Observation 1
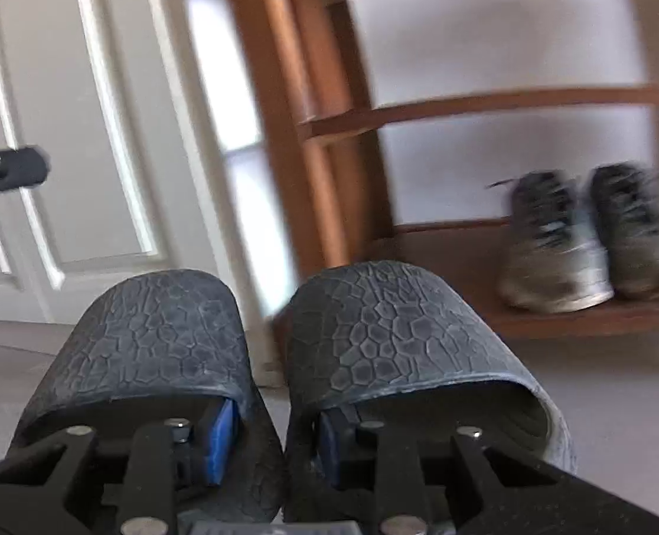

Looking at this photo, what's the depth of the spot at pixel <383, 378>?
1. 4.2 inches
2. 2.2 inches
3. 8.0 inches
1. 4.2 inches
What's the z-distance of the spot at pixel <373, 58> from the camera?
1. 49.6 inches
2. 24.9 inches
2. 24.9 inches
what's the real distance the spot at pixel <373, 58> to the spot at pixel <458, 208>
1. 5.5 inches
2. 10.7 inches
2. 10.7 inches
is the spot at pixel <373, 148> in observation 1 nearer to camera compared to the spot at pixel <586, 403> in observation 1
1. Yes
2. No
2. No
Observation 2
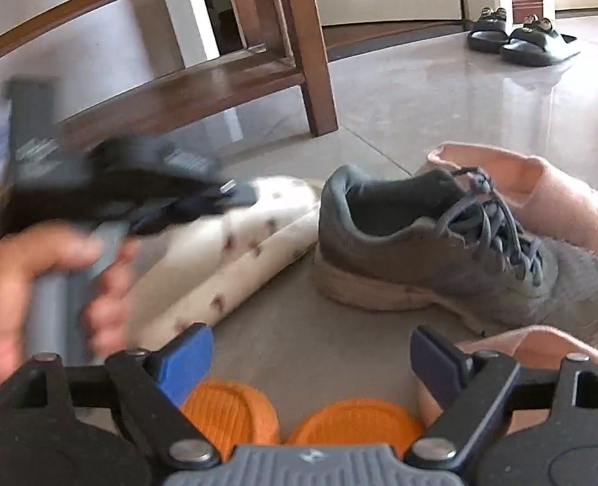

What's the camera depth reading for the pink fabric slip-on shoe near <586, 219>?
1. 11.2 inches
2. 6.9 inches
1. 11.2 inches
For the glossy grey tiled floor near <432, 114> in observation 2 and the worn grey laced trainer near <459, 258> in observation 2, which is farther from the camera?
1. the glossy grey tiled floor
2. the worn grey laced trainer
1. the glossy grey tiled floor
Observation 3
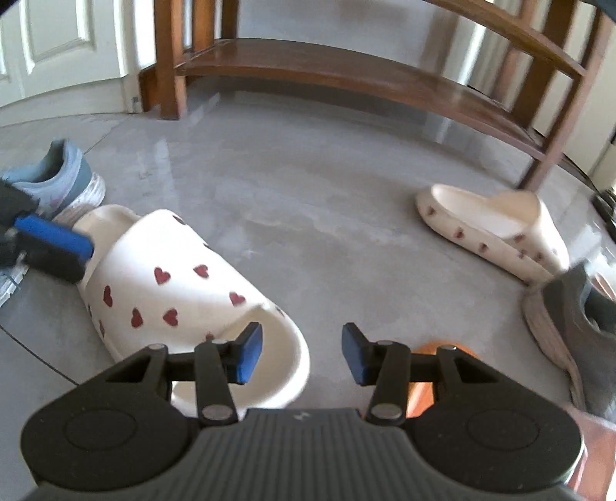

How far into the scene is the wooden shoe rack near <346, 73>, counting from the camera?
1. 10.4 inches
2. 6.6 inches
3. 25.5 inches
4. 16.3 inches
4. 16.3 inches
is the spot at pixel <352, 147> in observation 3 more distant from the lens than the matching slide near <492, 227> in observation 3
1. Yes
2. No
1. Yes
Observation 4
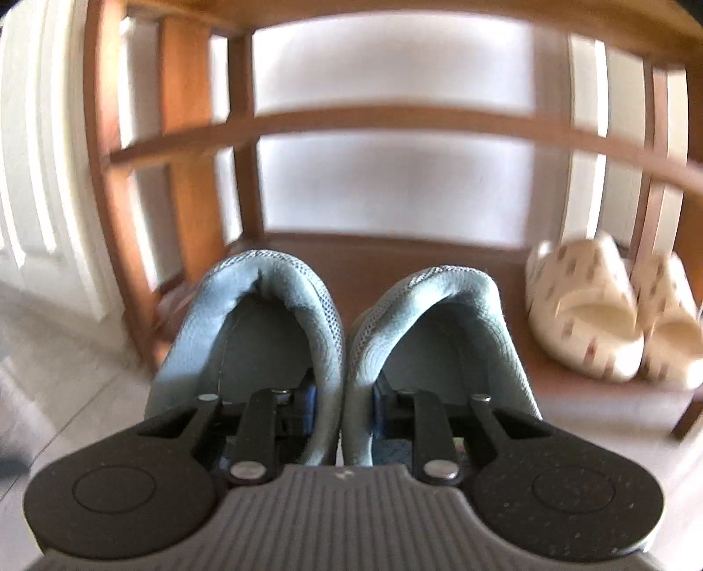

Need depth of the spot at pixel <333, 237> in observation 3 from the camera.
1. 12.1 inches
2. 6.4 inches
1. 12.1 inches
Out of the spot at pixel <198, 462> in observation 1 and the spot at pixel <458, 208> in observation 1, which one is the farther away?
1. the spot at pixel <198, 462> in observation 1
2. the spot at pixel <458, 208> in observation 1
2. the spot at pixel <458, 208> in observation 1
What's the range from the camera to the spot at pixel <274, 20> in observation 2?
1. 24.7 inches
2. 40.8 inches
1. 24.7 inches
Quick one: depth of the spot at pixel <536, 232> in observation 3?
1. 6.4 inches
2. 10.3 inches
2. 10.3 inches
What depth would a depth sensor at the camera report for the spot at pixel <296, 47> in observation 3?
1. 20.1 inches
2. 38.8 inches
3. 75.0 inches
1. 20.1 inches
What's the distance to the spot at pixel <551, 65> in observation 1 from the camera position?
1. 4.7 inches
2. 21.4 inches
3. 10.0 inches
2. 21.4 inches
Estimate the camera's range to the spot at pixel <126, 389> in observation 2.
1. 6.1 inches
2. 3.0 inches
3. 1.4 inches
2. 3.0 inches
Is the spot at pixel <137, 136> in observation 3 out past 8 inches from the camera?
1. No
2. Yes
2. Yes
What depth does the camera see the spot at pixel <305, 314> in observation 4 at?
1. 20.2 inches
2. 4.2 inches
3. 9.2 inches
2. 4.2 inches
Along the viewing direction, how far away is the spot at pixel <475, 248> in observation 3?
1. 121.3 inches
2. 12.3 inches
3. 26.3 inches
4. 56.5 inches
2. 12.3 inches
